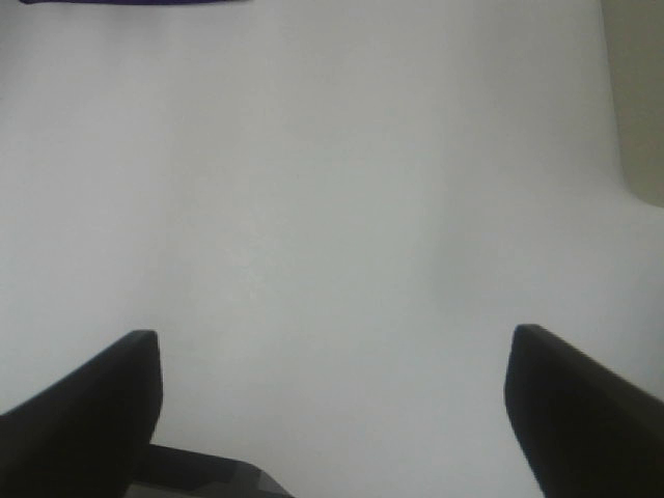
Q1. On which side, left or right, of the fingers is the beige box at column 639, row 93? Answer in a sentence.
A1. Relative to my fingers, the beige box at column 639, row 93 is on my right.

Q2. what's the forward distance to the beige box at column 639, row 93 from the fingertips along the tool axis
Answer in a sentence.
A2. Along where the gripper points, the separation between its tips and the beige box at column 639, row 93 is 24.5 centimeters.

